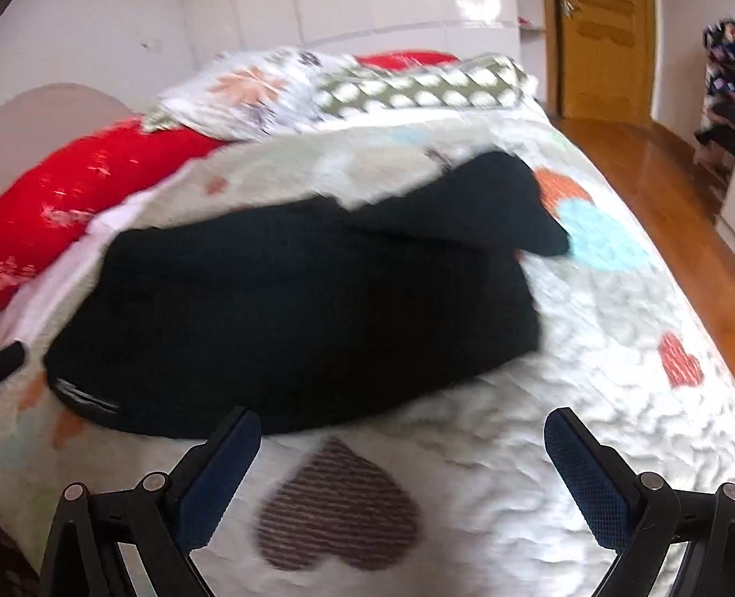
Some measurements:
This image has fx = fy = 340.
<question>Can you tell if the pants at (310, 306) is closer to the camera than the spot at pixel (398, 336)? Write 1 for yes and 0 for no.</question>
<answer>0</answer>
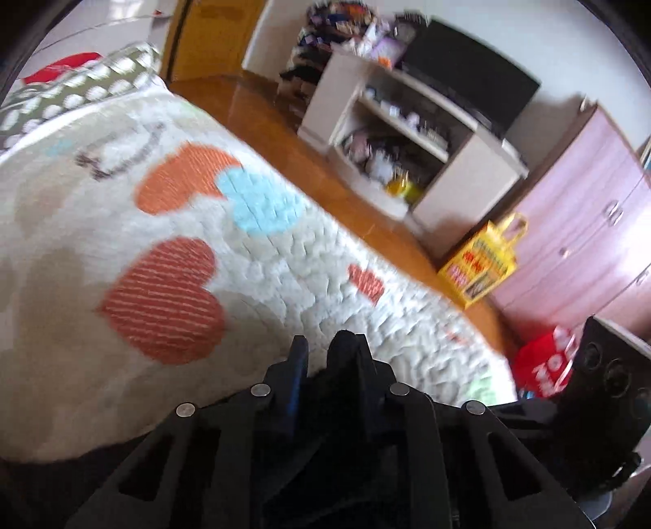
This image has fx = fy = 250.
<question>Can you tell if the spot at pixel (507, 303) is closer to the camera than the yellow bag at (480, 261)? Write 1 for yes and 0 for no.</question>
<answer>0</answer>
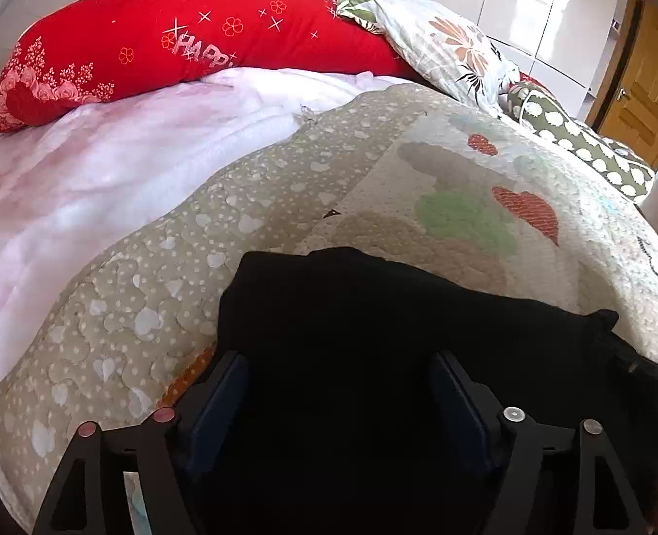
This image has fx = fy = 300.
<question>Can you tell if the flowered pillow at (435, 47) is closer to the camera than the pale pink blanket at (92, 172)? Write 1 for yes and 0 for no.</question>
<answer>0</answer>
